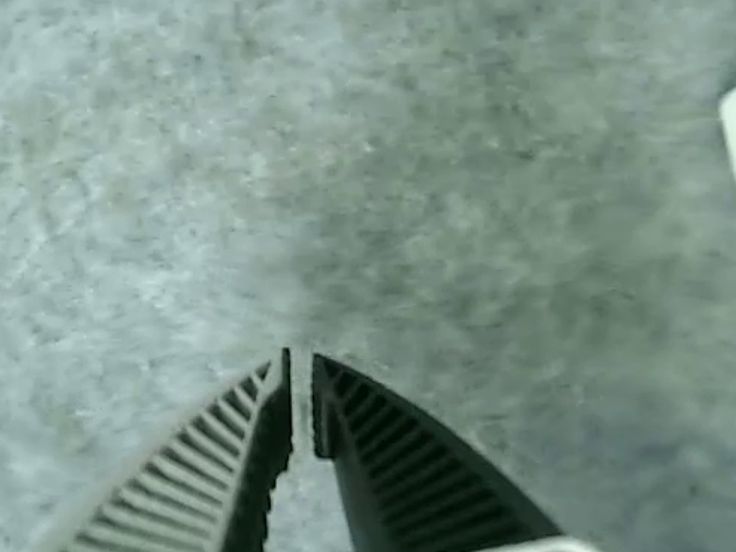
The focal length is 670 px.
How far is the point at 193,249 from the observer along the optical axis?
0.510ft

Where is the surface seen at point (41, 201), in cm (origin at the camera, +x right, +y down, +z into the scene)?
(-7.6, -1.7, 15.8)

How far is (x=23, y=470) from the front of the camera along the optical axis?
6.24 inches

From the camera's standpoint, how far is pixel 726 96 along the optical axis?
146 millimetres

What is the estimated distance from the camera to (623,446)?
0.488ft

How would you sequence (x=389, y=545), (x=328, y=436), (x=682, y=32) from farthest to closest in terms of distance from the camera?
(x=682, y=32), (x=328, y=436), (x=389, y=545)

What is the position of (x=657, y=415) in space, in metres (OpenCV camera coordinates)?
(0.063, 0.030, 0.148)

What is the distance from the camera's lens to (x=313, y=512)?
0.153 m

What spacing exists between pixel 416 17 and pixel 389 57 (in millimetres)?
11

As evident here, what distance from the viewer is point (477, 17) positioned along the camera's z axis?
151 mm

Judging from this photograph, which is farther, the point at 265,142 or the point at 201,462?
the point at 265,142

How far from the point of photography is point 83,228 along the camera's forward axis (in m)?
0.157

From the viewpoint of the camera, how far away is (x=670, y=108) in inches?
5.81

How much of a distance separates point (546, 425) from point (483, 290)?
33mm

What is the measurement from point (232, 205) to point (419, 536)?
9.3 cm

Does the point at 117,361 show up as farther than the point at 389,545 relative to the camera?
Yes

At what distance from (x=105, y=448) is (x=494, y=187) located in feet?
0.351

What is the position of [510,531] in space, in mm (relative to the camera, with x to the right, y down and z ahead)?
(18, 32, 84)

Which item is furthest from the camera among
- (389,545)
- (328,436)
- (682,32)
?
(682,32)

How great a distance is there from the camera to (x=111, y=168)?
15.7 centimetres

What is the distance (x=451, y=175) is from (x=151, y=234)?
0.070 metres

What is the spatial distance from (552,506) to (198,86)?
0.124m
